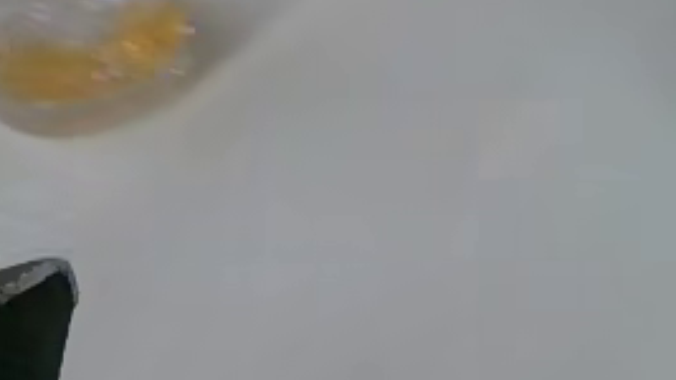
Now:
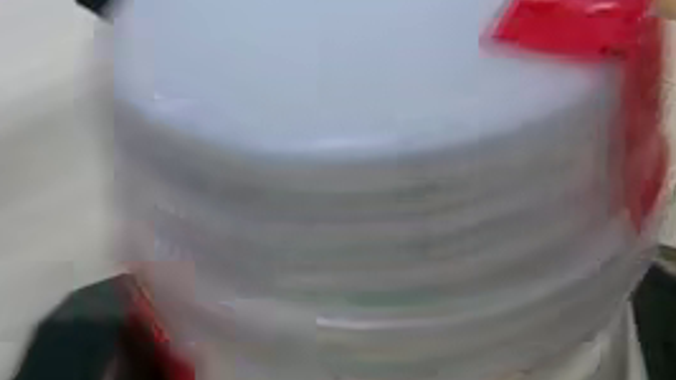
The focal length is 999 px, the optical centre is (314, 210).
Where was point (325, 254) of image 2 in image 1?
out of view
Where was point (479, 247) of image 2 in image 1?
out of view
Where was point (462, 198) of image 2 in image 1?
out of view
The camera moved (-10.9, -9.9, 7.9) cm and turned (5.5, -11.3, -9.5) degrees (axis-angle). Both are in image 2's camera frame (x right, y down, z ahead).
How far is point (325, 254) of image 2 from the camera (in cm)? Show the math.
In image 1: out of view, so can't triangulate
Estimated depth ≈ 6.3 cm
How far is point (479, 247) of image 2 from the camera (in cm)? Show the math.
In image 1: out of view, so can't triangulate
Estimated depth ≈ 6.3 cm
